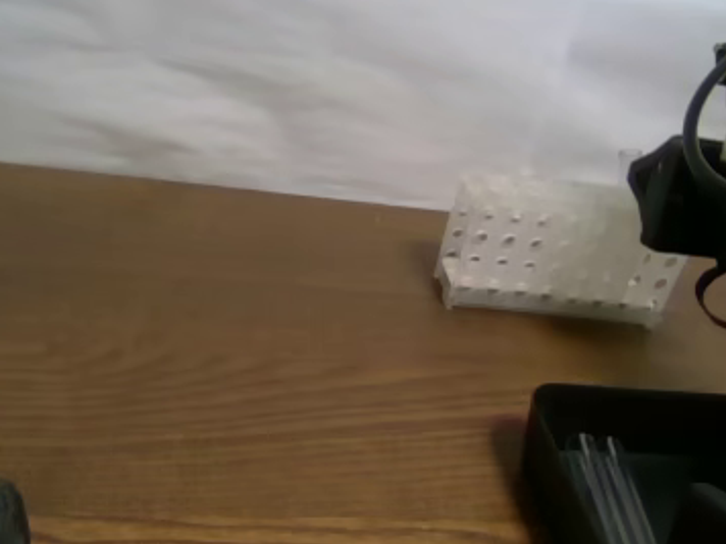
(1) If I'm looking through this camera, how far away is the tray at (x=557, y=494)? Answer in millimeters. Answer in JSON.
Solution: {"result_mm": 322}
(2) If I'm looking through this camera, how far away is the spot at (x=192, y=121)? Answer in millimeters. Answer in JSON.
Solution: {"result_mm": 597}
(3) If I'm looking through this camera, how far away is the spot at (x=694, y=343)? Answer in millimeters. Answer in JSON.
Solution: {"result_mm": 532}
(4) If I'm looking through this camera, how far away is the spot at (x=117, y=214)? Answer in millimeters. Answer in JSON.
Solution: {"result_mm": 546}
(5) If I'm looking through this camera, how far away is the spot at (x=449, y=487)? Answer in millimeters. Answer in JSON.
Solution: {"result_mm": 349}
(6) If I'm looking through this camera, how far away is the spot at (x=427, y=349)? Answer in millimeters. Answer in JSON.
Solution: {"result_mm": 457}
